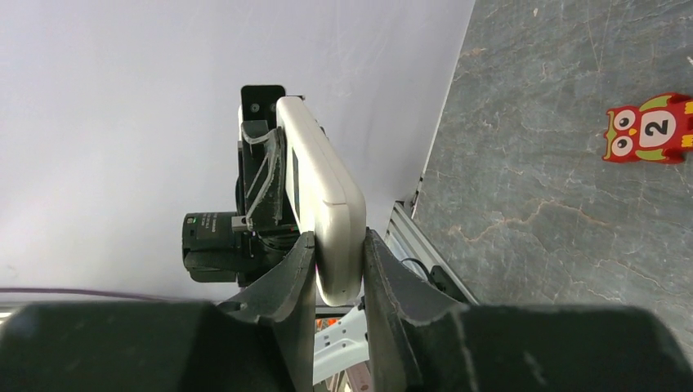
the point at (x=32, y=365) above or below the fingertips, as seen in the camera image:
below
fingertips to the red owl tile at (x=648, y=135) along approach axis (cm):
14.0
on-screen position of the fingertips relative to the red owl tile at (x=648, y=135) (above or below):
below
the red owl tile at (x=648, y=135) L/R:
right
